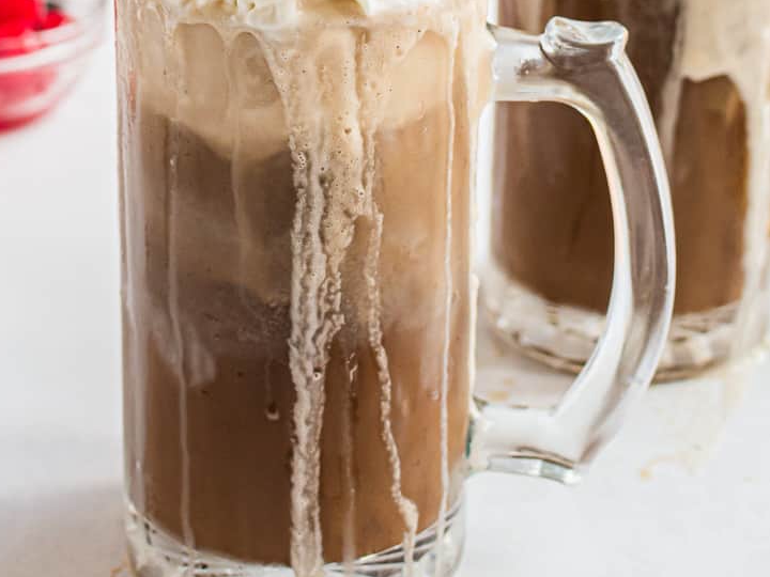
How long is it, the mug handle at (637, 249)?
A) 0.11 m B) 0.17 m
A
